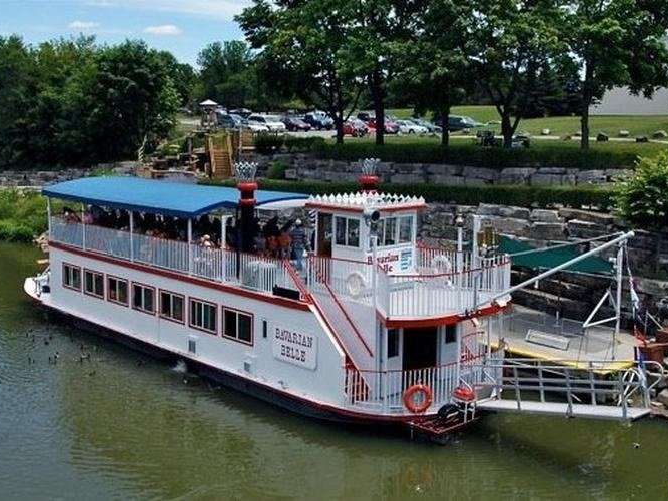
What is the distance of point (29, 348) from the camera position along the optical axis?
25823mm

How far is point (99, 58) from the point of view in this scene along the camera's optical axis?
60878 millimetres

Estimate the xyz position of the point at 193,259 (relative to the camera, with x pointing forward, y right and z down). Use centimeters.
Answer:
(2282, -356, 22)

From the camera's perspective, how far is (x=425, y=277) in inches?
705

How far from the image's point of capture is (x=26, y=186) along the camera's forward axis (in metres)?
59.6

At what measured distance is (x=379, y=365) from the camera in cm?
1860

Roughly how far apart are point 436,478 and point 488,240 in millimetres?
9831

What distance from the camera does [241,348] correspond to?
2129cm

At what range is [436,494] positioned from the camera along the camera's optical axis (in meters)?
16.9

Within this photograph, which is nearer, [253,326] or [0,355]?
[253,326]

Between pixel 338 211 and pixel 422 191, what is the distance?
51.5ft

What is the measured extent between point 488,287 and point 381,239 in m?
2.54

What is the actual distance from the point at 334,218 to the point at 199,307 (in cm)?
483

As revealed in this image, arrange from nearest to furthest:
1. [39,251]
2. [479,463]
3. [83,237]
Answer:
1. [479,463]
2. [83,237]
3. [39,251]

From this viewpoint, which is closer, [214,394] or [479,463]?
[479,463]

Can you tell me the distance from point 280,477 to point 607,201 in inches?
620

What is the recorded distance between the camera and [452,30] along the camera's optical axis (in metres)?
33.0

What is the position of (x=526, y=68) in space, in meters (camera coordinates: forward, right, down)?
(34.70, 7.45, -7.04)

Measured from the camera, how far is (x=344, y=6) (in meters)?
38.7

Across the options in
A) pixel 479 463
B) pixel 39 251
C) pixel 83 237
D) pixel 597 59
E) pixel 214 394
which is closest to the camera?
pixel 479 463

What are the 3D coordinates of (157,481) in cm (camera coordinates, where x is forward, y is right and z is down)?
(1731, -339, 444)

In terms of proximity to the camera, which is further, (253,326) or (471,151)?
(471,151)

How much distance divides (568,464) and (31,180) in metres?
50.9
